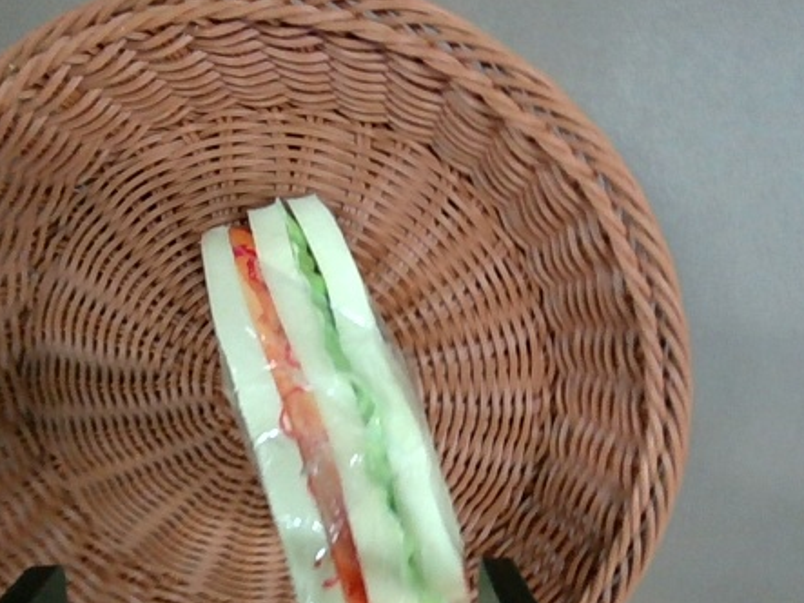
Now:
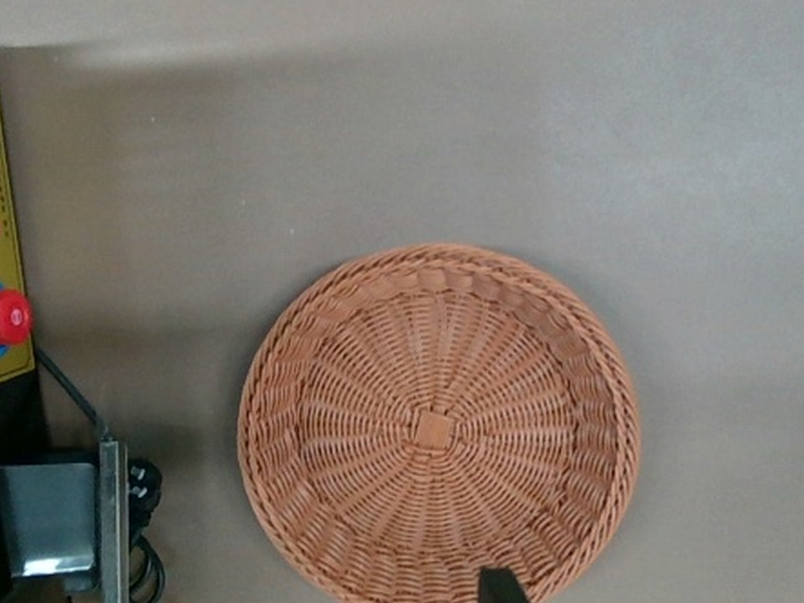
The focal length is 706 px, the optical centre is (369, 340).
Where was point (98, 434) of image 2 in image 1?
out of view
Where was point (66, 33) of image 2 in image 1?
out of view
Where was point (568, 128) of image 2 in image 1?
out of view
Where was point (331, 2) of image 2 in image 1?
out of view
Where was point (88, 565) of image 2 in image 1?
out of view
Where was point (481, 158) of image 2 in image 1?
out of view
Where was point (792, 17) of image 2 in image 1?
out of view
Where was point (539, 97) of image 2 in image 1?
out of view
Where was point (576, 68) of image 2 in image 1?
out of view
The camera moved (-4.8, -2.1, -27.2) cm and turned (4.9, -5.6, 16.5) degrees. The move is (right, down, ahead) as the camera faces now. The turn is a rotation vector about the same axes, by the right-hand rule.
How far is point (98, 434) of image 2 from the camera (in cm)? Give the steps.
In image 1: out of view, so can't triangulate
Estimated depth: about 58.9 cm
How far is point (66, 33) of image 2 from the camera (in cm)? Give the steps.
In image 1: out of view, so can't triangulate
Estimated depth: about 53.9 cm
